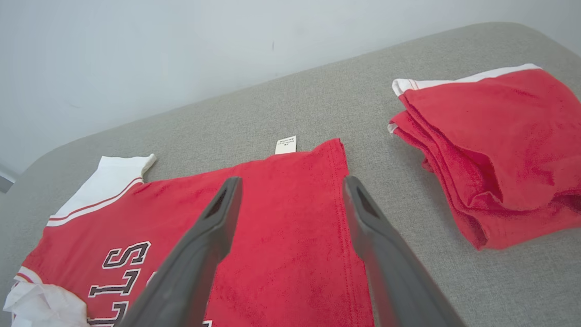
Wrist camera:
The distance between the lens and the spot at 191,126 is 41.5 centimeters.
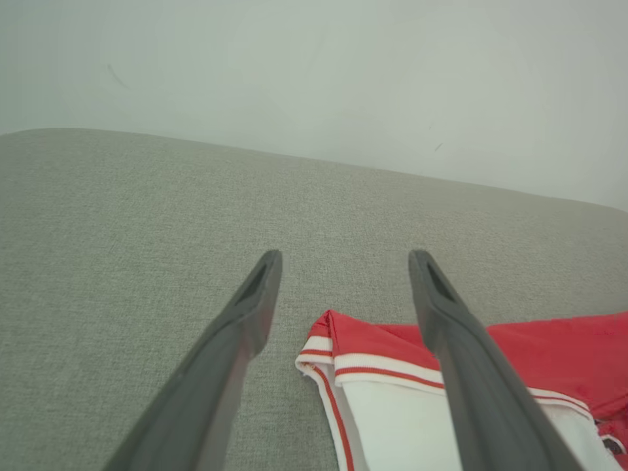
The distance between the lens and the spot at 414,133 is 58.3 centimeters.
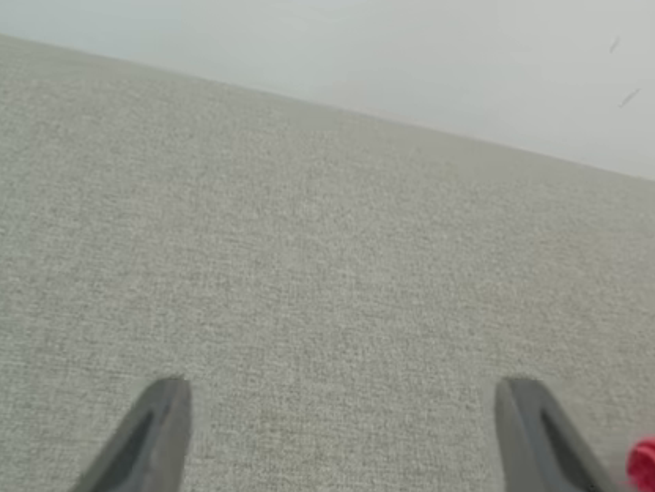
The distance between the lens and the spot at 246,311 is 26.5 centimeters.
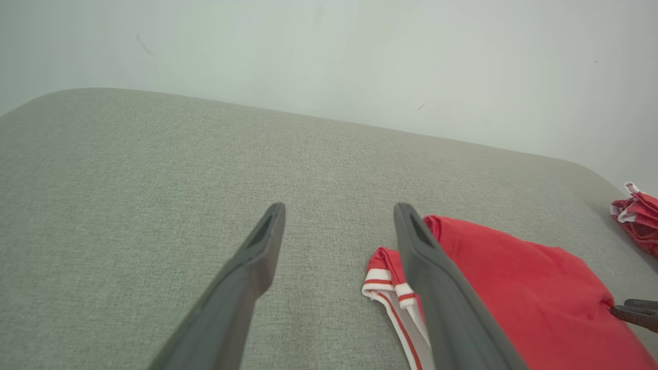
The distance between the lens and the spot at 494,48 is 55.3 centimeters.
